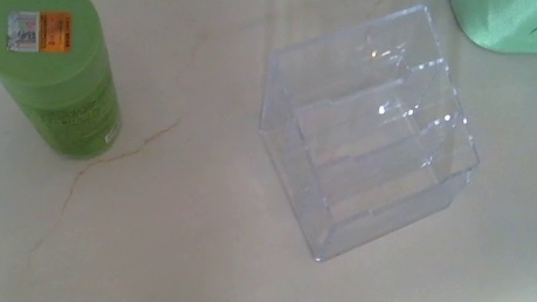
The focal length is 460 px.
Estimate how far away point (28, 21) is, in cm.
18.6
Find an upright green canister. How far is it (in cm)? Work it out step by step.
Pixel: (52, 67)
Opposite edges: (12, 96), (103, 34)
Size in the image = √((103 - 12)² + (96 - 34)²) = 110 px
Actual size ≈ 4.8 cm
Depth = focal length · actual size / size in the image = 460 · 4.8 / 110 = 20.1 cm
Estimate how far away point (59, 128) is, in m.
0.230
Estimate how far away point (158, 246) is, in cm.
28.0
